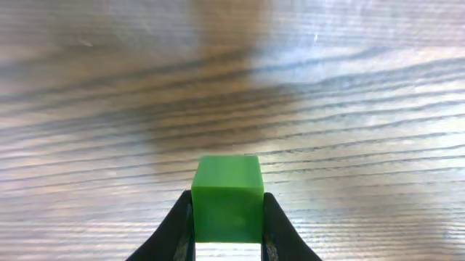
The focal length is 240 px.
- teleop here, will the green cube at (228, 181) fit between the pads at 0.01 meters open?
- no
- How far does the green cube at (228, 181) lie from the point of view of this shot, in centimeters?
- It's roughly 9 centimeters from the lens.
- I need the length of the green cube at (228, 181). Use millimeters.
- Best guess, 34 millimeters.
